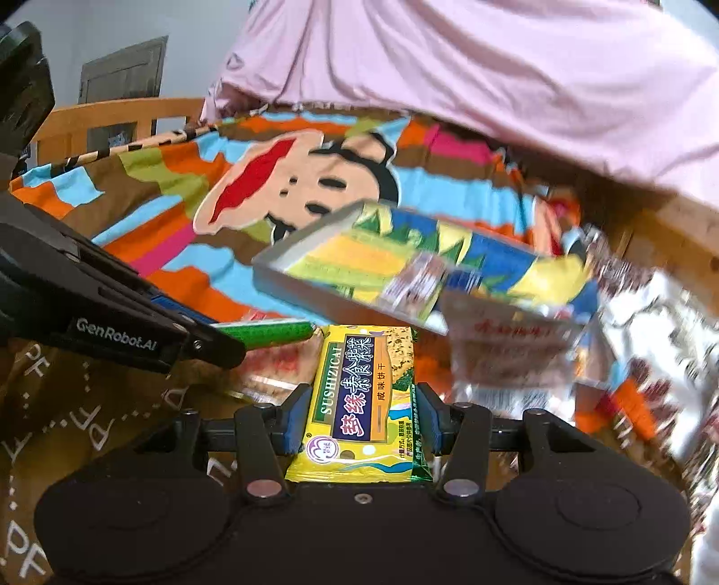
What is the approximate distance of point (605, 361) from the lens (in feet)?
0.788

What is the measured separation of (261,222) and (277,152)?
7.11 inches

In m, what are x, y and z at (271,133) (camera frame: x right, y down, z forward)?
(-0.184, -0.350, 0.586)

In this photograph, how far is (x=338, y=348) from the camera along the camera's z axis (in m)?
0.160

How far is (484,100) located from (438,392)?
0.609m

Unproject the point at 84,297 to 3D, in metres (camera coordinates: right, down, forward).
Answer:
(-0.076, -0.003, 0.068)

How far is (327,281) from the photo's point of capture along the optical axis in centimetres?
35.8

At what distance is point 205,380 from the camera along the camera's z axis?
0.202 m

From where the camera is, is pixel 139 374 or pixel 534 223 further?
pixel 534 223

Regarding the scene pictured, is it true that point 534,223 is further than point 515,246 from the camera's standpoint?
Yes

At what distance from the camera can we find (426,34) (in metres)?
0.585

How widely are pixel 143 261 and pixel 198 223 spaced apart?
12.0 cm

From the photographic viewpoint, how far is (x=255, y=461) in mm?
65

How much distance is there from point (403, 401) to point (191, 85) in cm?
150.6

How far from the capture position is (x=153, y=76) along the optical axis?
104.4 centimetres

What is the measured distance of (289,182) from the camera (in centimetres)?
51.5

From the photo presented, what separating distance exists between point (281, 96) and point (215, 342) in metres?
0.876

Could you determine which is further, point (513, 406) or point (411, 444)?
point (513, 406)

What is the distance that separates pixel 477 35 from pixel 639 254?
1.859 feet

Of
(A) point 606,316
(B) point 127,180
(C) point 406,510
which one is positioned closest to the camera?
(C) point 406,510

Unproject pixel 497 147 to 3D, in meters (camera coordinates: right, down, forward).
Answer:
(0.278, -0.337, 0.601)

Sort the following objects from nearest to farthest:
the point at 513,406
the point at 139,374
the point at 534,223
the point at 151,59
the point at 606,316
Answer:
the point at 139,374 < the point at 513,406 < the point at 606,316 < the point at 534,223 < the point at 151,59

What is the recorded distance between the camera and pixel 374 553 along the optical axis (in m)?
0.041
